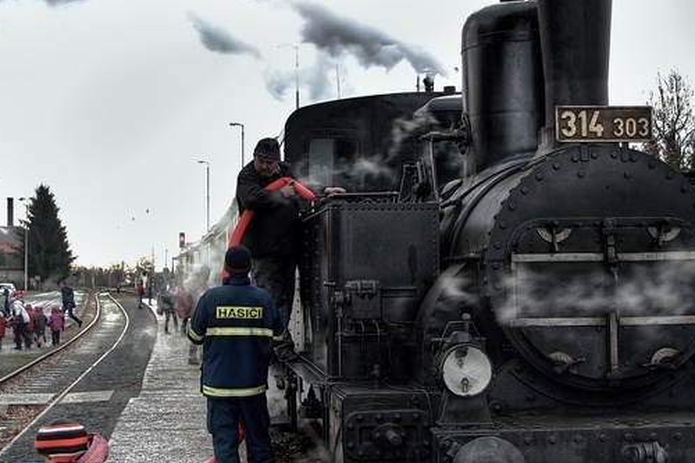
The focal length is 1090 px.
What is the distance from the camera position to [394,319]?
573 cm

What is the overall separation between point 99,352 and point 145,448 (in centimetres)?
1524

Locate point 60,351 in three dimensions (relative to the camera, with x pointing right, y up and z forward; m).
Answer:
(-6.51, -2.70, 24.99)

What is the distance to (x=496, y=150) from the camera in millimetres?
6484

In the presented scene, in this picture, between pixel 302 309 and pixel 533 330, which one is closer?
pixel 533 330

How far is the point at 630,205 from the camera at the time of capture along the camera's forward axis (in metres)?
5.33

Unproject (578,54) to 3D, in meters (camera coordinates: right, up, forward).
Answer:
(1.21, 0.92, 5.68)

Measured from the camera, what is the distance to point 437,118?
824 cm

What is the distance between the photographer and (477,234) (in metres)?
5.46

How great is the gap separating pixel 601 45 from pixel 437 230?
130cm

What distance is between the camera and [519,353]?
5.23m

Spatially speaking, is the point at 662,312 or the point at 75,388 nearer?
the point at 662,312

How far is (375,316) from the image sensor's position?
5578 millimetres

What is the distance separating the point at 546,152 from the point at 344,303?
51.1 inches

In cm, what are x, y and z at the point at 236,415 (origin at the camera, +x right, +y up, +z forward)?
(-69, -114, 688)

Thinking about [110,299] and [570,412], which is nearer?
[570,412]

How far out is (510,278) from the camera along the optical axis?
5147mm

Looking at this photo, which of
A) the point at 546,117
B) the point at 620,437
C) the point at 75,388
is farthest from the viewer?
the point at 75,388

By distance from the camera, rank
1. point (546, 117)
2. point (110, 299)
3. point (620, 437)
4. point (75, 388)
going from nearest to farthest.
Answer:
point (620, 437) → point (546, 117) → point (75, 388) → point (110, 299)

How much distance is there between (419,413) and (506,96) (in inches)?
89.1

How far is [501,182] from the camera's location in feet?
18.7

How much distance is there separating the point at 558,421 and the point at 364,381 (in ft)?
3.51

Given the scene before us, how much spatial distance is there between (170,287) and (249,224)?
39407 mm
